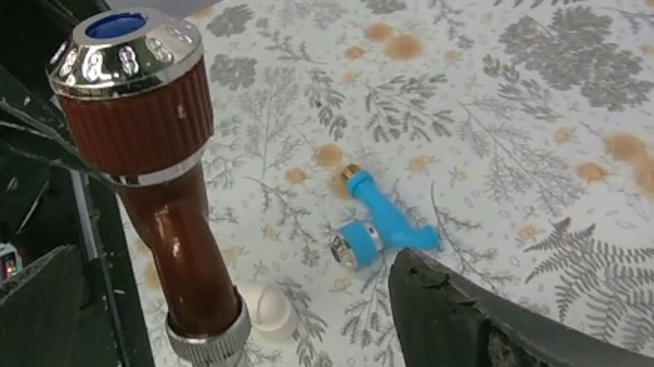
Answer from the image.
With the camera held level facing south, which way from centre lies the reddish-brown faucet at (x=128, y=72), east or west? Answer: East.
After turning the image a quarter turn counterclockwise, would the reddish-brown faucet at (x=128, y=72) sit above or below the blue faucet at (x=358, y=241)? Answer: Below.
If a robot cleared objects in order of distance from the camera, nearest first, would the blue faucet at (x=358, y=241) be cleared before the reddish-brown faucet at (x=128, y=72)? Answer: No.
